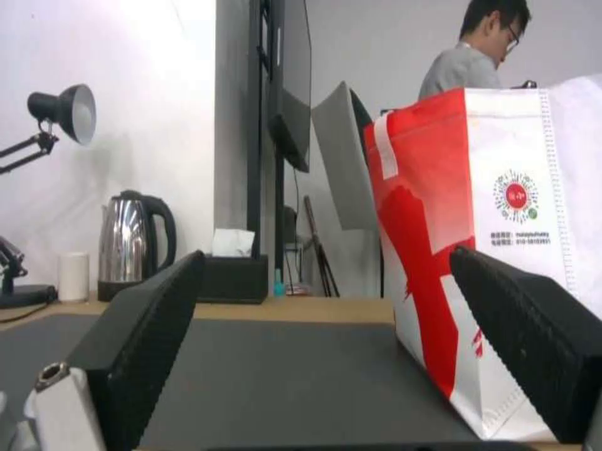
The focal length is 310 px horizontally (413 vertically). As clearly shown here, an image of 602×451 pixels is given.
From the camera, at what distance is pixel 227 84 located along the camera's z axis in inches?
41.65

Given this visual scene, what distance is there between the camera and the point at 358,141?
5.850 ft

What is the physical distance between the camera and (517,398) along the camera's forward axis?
31.2cm

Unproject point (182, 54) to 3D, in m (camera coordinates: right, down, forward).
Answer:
(-0.381, -0.415, 0.971)

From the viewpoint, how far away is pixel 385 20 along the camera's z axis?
3.225 meters

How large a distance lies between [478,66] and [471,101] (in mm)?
978

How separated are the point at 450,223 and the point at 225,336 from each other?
445 mm

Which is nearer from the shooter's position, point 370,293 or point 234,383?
point 234,383

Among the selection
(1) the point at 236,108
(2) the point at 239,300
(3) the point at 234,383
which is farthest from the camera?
(1) the point at 236,108

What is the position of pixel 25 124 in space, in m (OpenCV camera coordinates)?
(-0.936, -0.263, 1.031)

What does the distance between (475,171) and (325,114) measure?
5.551 ft

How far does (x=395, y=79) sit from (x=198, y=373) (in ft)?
10.671

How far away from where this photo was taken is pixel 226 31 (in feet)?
3.432

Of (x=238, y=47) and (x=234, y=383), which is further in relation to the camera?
(x=238, y=47)

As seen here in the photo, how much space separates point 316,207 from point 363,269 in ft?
2.429

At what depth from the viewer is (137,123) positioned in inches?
38.96

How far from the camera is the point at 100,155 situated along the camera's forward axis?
3.298 feet

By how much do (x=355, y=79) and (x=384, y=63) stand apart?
1.050 ft

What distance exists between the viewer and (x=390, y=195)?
1.337ft

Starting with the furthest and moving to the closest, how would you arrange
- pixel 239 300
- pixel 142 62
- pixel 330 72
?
pixel 330 72 → pixel 142 62 → pixel 239 300

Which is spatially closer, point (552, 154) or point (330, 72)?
point (552, 154)

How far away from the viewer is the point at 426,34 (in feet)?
10.350

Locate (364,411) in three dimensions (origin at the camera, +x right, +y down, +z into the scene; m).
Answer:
(0.074, 0.166, 0.371)
